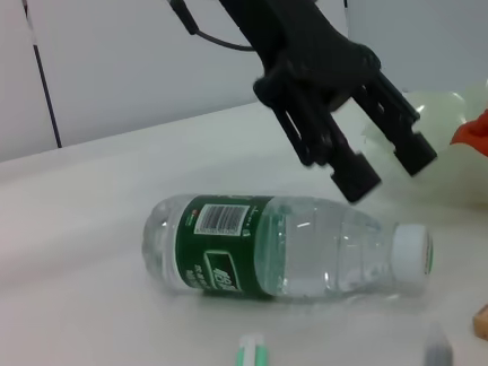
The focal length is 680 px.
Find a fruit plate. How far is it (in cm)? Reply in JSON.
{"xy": [463, 176], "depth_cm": 48.4}
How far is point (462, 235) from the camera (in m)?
0.47
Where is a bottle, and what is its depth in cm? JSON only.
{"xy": [235, 246], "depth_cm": 39.9}
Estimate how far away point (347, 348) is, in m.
0.36
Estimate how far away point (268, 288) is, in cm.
40.0
